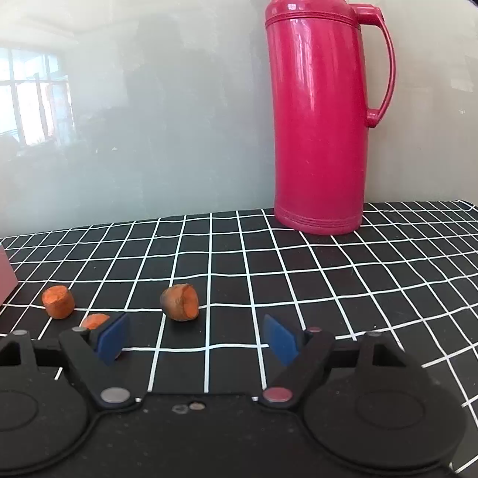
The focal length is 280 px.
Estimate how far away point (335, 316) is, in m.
0.207
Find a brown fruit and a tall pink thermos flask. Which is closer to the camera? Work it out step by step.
Brown fruit: pixel (180, 304), depth ≈ 21.1 cm
Tall pink thermos flask: pixel (324, 117), depth ≈ 26.8 cm
Compare the depths: 21.1 < 26.8
Answer: brown fruit
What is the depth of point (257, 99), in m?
0.362
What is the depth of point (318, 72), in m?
0.242
